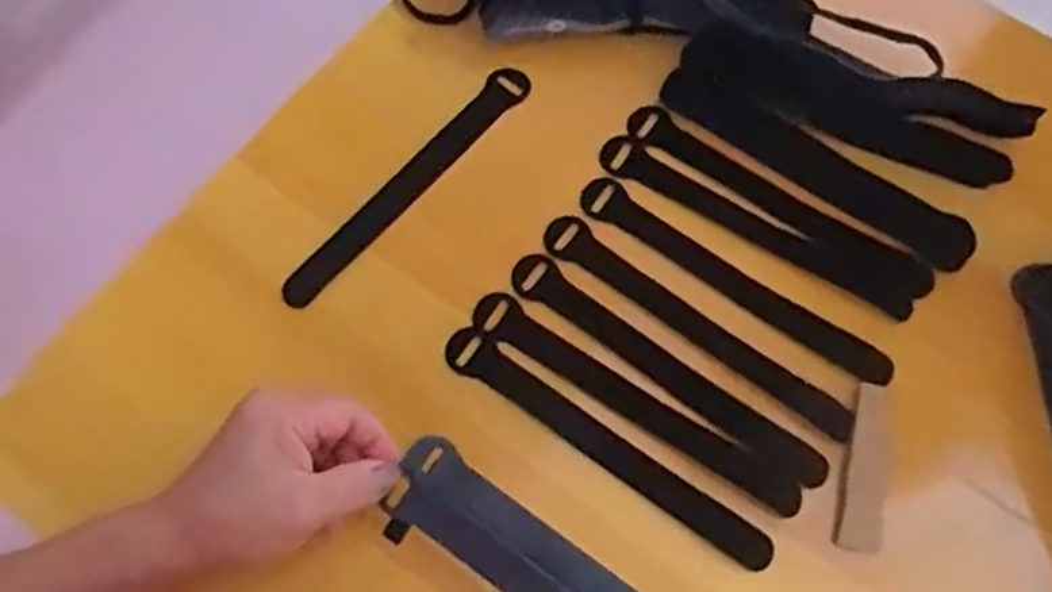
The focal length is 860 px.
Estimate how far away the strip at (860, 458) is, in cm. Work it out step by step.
Endpoints: (876, 385), (855, 551)
Physical size ≈ 8.8 cm
Size in the image = √((876 - 855)² + (551 - 385)²) = 167 px
Distance from the camera = focal length · physical size / size in the image = 860 · 8.8 / 167 = 45.3 cm
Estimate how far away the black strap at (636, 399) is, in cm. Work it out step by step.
Endpoints: (476, 305), (801, 499)
Physical size ≈ 20.5 cm
Size in the image = √((801 - 476)² + (499 - 305)²) = 378 px
Distance from the camera = focal length · physical size / size in the image = 860 · 20.5 / 378 = 46.6 cm
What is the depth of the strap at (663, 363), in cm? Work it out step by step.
Endpoints: (518, 265), (826, 472)
Physical size ≈ 20.3 cm
Size in the image = √((826 - 518)² + (472 - 265)²) = 371 px
Distance from the camera = focal length · physical size / size in the image = 860 · 20.3 / 371 = 47.1 cm
